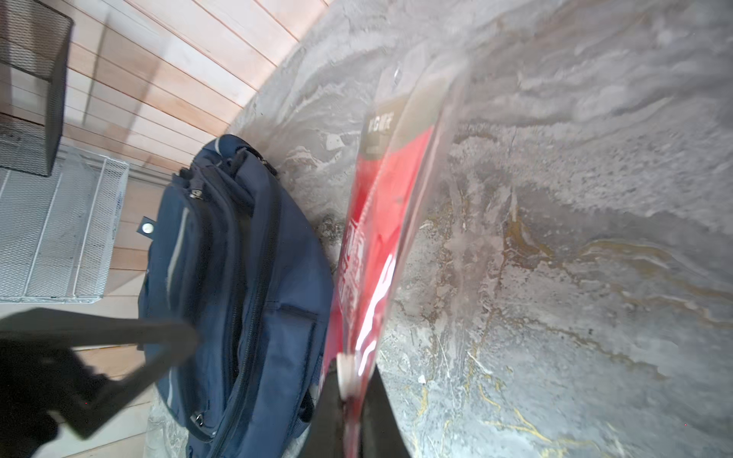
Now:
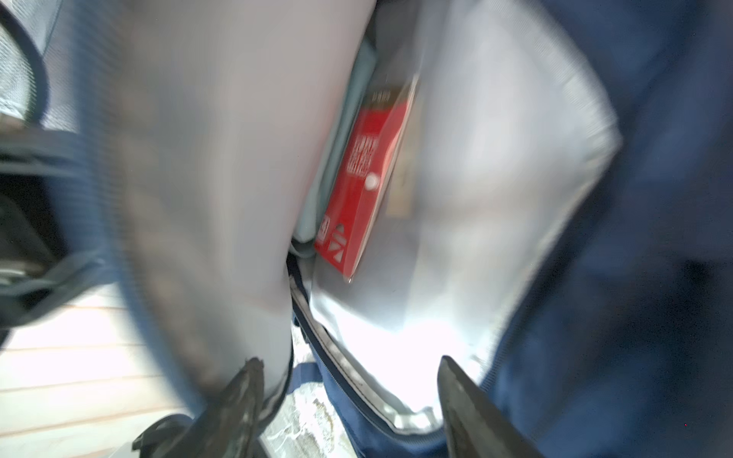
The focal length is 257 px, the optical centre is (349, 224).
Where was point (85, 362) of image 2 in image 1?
out of view
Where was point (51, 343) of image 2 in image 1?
out of view
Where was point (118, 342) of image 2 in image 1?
out of view
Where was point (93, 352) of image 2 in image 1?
out of view
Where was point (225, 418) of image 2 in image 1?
on the gripper
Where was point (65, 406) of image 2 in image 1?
out of view
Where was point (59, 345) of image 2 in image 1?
out of view
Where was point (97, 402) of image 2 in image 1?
out of view
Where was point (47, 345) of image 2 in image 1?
out of view
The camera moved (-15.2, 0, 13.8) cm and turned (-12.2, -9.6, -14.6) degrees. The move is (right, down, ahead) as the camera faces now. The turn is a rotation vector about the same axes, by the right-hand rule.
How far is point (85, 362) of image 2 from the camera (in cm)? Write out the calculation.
Same point in image 1: out of view, so can't triangulate
Depth by eye ≈ 52.3 cm
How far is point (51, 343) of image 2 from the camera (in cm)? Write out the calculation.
Same point in image 1: out of view, so can't triangulate
Depth by eye ≈ 49.1 cm
